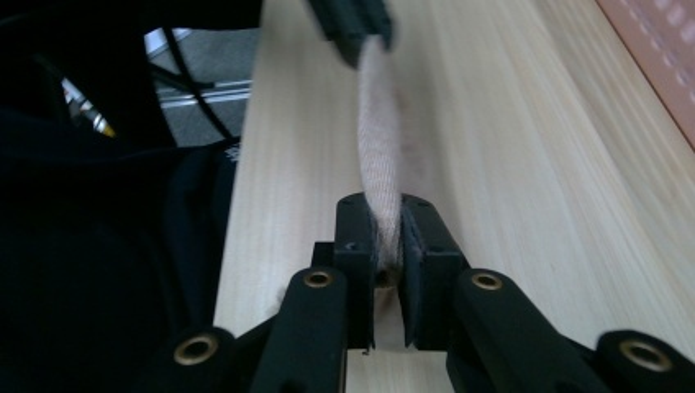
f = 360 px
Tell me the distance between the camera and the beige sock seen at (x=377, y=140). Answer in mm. 128
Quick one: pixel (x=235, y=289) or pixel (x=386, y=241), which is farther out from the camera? pixel (x=235, y=289)
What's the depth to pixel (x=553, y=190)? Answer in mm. 193
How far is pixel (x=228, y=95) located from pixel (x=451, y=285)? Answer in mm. 1188
